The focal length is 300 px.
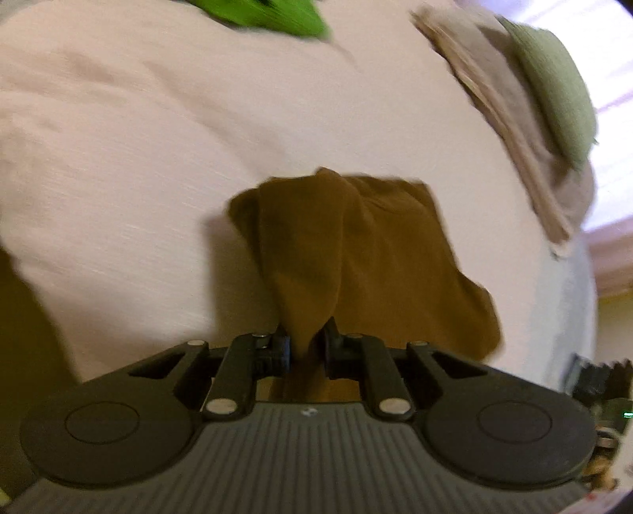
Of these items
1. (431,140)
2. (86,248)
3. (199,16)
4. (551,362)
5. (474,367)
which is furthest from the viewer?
(551,362)

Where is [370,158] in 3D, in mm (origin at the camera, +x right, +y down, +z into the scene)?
(64, -105, 317)

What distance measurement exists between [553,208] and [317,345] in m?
0.764

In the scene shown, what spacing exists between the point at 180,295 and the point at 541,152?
30.60 inches

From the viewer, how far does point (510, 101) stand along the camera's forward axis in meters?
0.502

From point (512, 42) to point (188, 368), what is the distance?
81.4 cm

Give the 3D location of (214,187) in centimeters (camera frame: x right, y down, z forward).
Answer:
(-6.7, -4.3, 18.6)

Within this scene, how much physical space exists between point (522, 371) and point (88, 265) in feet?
2.172

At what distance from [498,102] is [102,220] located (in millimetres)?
738

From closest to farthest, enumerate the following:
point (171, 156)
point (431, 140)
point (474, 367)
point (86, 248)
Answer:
point (474, 367)
point (86, 248)
point (171, 156)
point (431, 140)

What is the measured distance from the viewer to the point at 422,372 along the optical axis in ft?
0.253

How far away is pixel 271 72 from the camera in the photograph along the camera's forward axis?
0.268 m

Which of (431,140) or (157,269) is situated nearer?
(157,269)

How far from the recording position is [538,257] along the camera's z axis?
569 millimetres

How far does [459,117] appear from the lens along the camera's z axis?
487mm

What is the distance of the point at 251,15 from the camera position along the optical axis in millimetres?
253

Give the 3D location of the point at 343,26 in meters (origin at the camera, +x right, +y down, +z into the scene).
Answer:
(0.047, -0.356, 0.363)

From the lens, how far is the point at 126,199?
5.81 inches

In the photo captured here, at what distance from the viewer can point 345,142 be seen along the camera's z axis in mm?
298

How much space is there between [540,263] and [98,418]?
81.2cm

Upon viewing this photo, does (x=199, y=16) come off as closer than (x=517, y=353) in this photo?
Yes

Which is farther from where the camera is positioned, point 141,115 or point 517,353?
point 517,353

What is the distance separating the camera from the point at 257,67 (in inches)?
10.23
